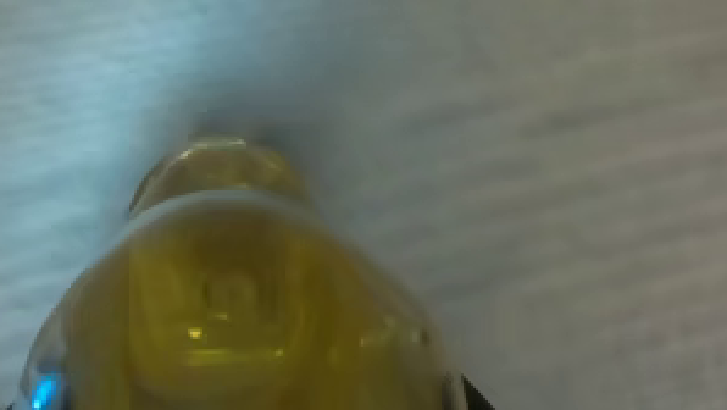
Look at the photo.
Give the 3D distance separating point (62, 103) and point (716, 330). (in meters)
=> Point (62, 103) and point (716, 330) sit about 0.211 meters from each other.
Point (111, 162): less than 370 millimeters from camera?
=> yes
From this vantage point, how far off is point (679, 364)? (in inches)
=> The z-distance from the camera to point (679, 364) is 10.3 inches.
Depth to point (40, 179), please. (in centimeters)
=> Relative to the camera, point (40, 179) sits at a depth of 21.8 centimeters.
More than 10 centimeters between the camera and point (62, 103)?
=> yes
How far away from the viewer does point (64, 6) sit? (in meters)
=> Relative to the camera, point (64, 6) sits at a depth of 0.213 meters.
